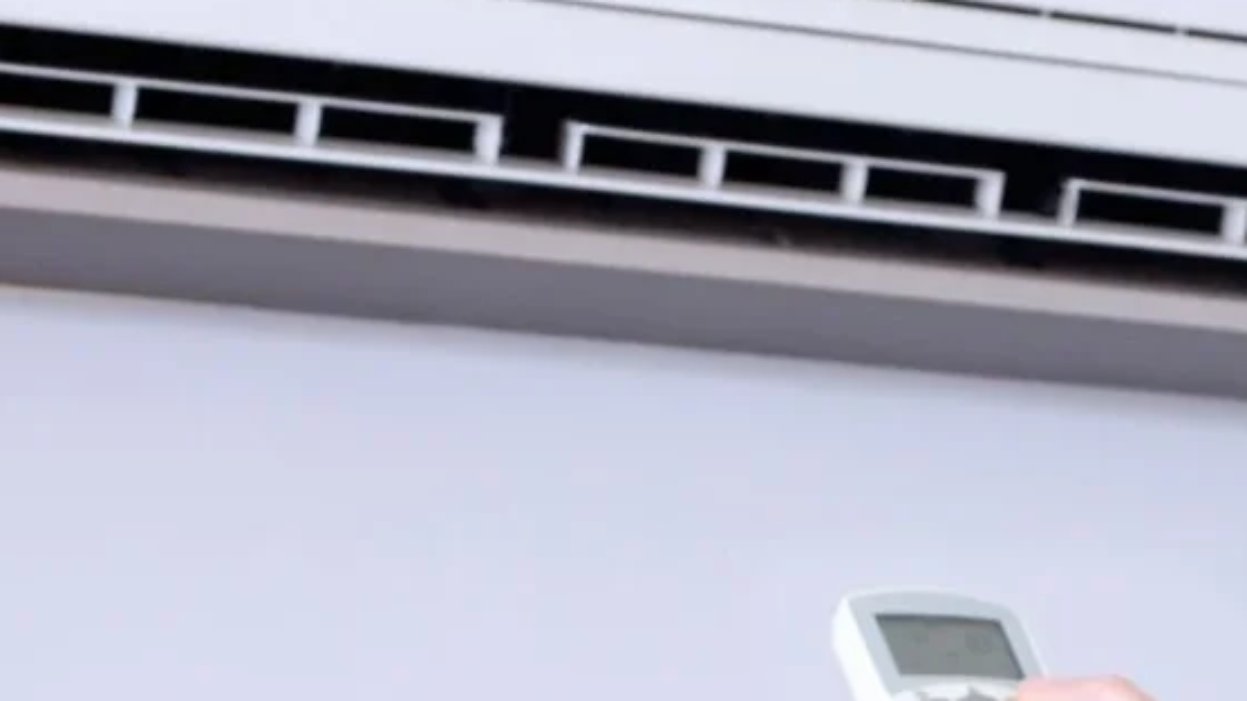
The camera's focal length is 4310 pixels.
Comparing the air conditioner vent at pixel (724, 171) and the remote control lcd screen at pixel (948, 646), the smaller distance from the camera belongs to the remote control lcd screen.
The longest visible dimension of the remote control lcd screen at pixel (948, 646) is 4 centimeters.
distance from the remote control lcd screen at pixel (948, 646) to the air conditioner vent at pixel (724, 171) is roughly 29 centimeters
